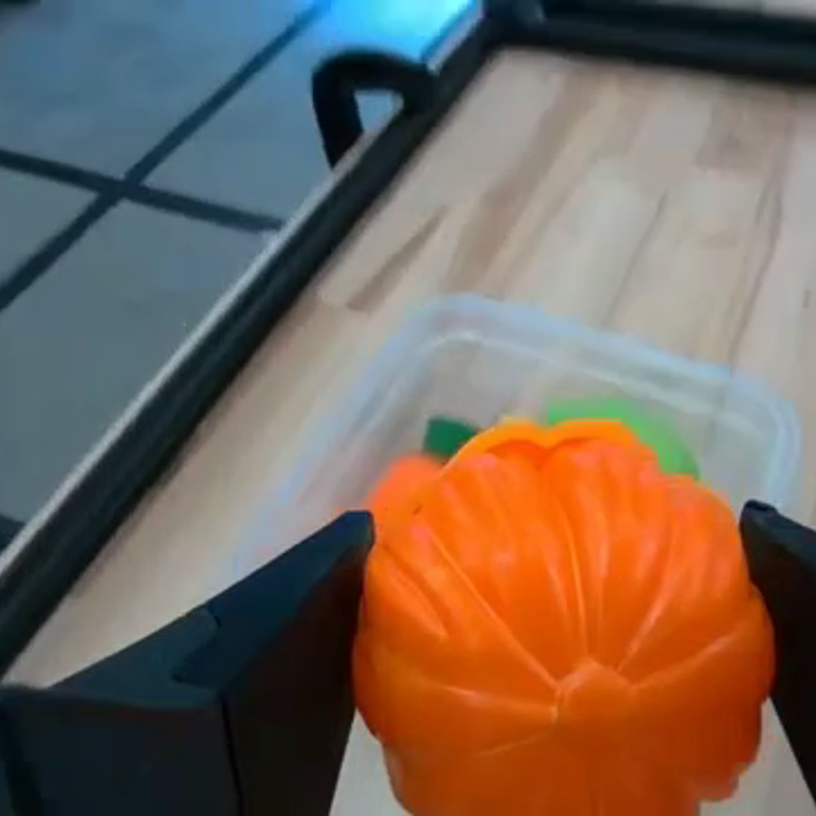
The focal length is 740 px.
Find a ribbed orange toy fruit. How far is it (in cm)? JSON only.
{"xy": [563, 642], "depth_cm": 7.4}
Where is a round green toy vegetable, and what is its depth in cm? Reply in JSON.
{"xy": [619, 404], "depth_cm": 30.3}
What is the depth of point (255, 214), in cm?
188.1
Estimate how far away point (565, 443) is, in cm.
9.0
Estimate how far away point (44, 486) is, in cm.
142.3
